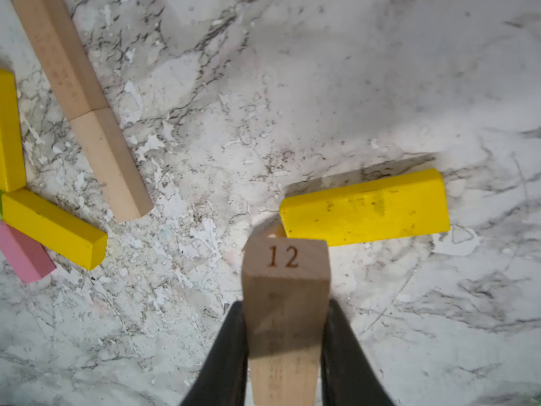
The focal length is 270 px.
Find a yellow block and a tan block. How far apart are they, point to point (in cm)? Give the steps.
Yellow block: pixel (394, 207), depth ≈ 14.5 cm
Tan block: pixel (96, 127), depth ≈ 18.0 cm
Offset across the image ≈ 19.1 cm
Depth offset = 18.0 − 14.5 = 3.5 cm
Straight-line distance = √(offset across the image² + depth offset²) = √(19.1² + 3.5²) = 19.4 cm
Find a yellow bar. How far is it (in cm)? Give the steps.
Position in the image: (32, 215)
Edges: (2, 199), (104, 255)
Apparent size = √((104 − 2)² + (255 − 199)²) = 116 px
Actual size ≈ 9.3 cm
Depth = focal length × actual size ÷ apparent size = 270 × 9.3 ÷ 116 = 21.6 cm
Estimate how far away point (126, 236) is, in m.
0.224
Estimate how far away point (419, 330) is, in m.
0.182
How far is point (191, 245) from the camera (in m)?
0.209
